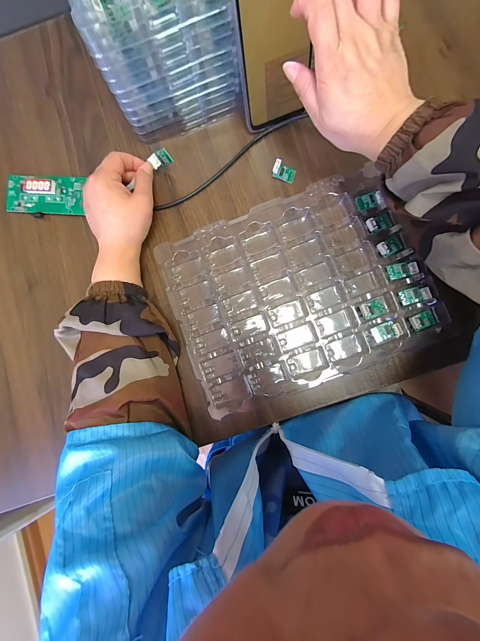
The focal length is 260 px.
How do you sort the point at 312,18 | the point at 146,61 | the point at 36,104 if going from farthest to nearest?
the point at 36,104 → the point at 146,61 → the point at 312,18

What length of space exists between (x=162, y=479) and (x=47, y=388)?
0.19 metres

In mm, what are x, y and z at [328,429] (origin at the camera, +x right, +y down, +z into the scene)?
(83, 102, 244)

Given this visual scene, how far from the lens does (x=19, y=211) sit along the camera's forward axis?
1.062 feet

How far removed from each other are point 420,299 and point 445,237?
0.08m

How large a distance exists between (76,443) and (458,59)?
58.6 cm

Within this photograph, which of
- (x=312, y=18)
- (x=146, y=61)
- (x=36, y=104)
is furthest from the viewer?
(x=36, y=104)

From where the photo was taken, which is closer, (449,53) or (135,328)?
(135,328)

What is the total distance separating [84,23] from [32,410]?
0.39m

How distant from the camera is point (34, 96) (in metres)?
0.34

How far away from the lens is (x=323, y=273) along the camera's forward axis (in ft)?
0.99

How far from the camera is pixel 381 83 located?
21.2cm

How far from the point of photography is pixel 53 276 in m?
0.32

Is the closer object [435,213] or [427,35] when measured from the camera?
[435,213]

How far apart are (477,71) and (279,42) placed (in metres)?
0.24

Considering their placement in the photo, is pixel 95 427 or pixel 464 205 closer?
pixel 464 205

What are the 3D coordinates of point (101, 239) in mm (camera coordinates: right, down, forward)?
(-148, -86, 278)

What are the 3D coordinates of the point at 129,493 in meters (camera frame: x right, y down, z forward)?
(-0.091, 0.142, 0.214)

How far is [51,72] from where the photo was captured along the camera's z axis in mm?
343

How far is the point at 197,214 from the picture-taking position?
32.0cm

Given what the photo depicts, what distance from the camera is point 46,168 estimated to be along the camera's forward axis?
33.7cm

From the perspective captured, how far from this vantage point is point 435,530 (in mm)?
137

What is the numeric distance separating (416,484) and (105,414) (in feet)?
0.79
